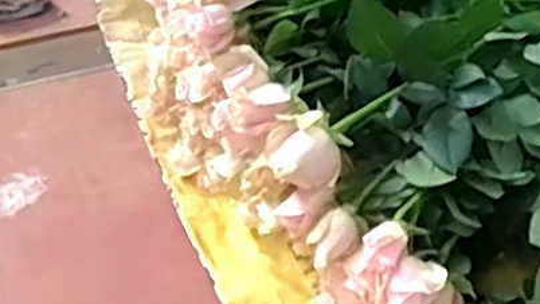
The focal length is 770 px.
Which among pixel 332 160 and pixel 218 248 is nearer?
pixel 332 160

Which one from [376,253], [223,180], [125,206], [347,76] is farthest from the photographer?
[125,206]

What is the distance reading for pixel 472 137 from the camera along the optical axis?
1.802 feet

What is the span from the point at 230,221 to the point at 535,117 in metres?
0.289

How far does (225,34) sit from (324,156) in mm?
133

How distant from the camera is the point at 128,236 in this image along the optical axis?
2.316 ft

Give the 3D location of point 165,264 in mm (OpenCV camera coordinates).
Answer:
(-90, 97, 677)

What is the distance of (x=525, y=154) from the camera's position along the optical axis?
581 mm

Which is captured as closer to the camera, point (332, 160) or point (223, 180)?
point (332, 160)

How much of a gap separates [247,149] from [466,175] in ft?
0.552

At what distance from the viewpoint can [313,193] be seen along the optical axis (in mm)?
539

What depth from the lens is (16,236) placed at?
0.741 metres

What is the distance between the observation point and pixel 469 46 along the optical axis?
60.3cm

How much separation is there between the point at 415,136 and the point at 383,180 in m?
0.042

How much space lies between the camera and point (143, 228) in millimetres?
706

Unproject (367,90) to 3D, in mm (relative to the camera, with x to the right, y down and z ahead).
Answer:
(74, -46, 580)

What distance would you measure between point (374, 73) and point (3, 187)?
413 millimetres

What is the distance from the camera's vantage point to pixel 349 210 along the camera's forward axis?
1.786ft

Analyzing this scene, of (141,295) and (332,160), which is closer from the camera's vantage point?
(332,160)

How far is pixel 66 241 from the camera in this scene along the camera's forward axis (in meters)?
0.723

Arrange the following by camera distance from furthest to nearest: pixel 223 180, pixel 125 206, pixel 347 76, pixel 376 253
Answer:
pixel 125 206 > pixel 223 180 > pixel 347 76 > pixel 376 253

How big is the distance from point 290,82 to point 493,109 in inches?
6.38

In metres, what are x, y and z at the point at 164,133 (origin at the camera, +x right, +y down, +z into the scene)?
(-0.106, -0.018, 0.779)
